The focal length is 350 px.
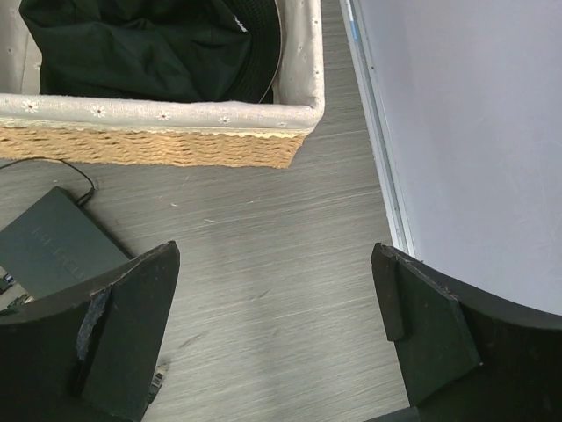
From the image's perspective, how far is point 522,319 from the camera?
0.224 ft

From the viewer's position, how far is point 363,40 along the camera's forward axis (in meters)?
0.511

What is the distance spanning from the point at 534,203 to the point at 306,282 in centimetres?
26.4

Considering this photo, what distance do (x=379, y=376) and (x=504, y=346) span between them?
443 millimetres

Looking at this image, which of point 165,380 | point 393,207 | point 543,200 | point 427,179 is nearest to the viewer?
point 543,200

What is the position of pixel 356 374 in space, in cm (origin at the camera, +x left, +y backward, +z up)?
(-9.7, -44.8, -21.5)

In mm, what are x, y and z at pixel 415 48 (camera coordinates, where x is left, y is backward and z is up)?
(-169, -431, 204)

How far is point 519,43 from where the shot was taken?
30.3 centimetres

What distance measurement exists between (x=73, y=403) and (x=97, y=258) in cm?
35.0

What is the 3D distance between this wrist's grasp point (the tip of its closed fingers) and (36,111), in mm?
228

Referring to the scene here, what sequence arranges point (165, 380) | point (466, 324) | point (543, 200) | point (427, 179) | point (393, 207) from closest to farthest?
point (466, 324) → point (543, 200) → point (165, 380) → point (427, 179) → point (393, 207)

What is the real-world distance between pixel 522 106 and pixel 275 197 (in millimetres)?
283

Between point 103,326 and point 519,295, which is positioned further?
point 519,295

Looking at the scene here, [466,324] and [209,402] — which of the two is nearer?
[466,324]

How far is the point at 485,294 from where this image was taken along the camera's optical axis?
91mm

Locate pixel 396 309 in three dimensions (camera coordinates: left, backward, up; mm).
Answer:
(-42, -127, -36)

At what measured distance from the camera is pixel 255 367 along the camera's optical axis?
0.428m

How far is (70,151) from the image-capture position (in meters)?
0.373

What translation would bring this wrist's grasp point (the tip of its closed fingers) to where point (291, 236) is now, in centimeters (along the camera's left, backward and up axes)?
(-1.4, -30.6, -1.7)

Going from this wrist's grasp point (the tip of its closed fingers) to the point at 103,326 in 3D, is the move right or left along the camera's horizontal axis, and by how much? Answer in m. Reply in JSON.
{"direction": "left", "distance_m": 0.043}

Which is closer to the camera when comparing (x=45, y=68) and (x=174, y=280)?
(x=174, y=280)

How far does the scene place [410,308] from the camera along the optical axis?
0.370ft

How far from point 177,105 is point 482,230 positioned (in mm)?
344

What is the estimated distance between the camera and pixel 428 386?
0.326ft

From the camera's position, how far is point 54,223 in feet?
1.264

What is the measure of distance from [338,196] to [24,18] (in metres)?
0.382

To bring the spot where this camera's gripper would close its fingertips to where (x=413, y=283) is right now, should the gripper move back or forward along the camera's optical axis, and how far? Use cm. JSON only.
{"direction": "back", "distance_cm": 3.9}
